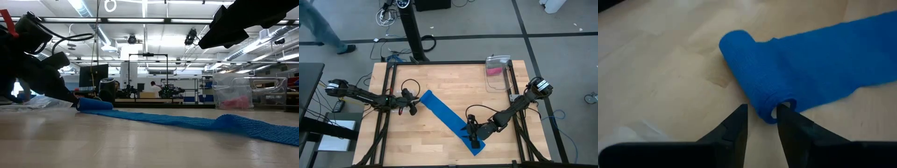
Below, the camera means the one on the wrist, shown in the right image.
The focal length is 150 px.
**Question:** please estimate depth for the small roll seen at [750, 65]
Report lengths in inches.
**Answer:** That's 5.2 inches.

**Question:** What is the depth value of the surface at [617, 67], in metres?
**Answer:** It's 0.172 metres away.

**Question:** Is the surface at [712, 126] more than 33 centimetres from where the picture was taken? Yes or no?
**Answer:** no

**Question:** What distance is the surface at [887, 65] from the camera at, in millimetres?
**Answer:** Somewhere near 172 millimetres.

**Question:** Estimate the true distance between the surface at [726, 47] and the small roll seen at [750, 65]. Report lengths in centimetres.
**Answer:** Approximately 3.8 centimetres.

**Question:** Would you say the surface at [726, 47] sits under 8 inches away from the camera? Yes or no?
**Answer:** yes

